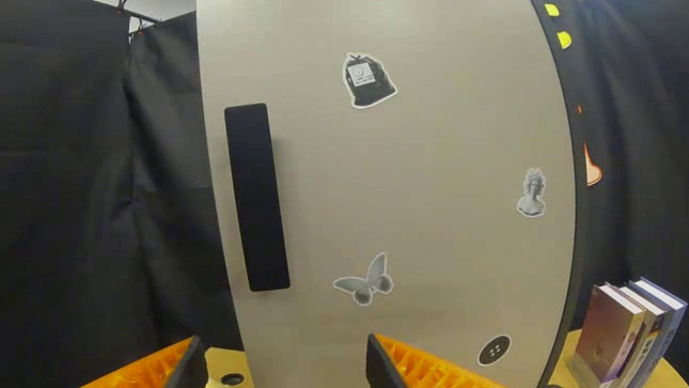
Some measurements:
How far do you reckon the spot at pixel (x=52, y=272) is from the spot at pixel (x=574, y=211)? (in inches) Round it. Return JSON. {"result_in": 42}
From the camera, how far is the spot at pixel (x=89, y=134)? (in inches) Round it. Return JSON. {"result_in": 33}
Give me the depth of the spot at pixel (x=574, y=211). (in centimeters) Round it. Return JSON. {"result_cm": 31}
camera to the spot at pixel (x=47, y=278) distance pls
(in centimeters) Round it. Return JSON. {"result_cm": 63}
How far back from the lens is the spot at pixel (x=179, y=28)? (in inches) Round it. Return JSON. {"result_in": 42}
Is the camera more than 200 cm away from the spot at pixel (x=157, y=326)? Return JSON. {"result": false}
